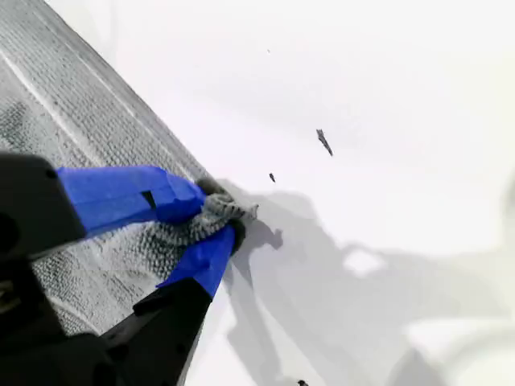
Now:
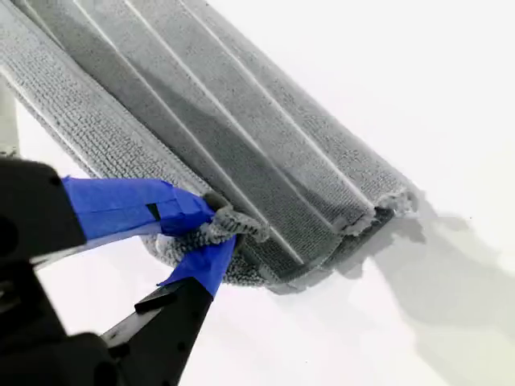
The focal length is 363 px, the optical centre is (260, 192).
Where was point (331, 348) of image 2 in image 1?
out of view
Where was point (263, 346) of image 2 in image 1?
out of view
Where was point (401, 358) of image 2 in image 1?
out of view
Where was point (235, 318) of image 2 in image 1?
out of view
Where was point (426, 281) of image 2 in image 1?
out of view
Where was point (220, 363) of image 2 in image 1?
out of view
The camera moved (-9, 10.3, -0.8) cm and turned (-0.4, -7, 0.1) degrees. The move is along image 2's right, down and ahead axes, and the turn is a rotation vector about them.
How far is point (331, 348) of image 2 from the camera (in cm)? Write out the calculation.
Match in image 1: out of view, so can't triangulate
Estimated depth ≈ 21.0 cm
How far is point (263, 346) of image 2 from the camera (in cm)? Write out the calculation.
Match in image 1: out of view, so can't triangulate
Estimated depth ≈ 23.9 cm
